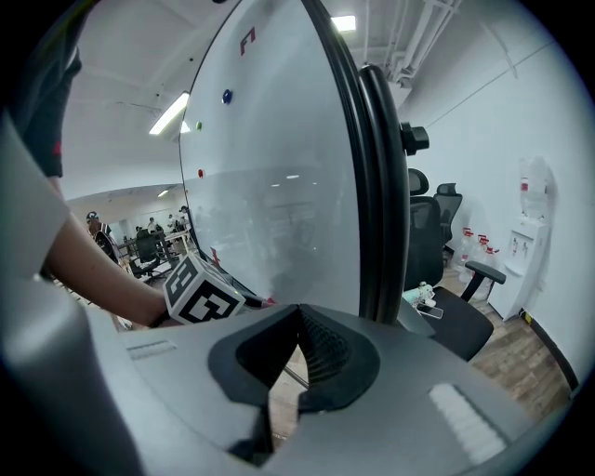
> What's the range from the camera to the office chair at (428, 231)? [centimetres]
69.9 centimetres from the camera.
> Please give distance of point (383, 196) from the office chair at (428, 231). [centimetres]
roughly 95.6 centimetres
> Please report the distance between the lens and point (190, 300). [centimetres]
It's about 13.4 centimetres away.
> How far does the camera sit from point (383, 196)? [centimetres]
I'd estimate 9.5 centimetres.
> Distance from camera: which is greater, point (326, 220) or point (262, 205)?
That's point (262, 205).
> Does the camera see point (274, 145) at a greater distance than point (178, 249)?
No.
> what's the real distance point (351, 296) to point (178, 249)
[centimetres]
Best guess: 591.5 centimetres.
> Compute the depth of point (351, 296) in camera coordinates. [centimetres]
15.7 centimetres from the camera.
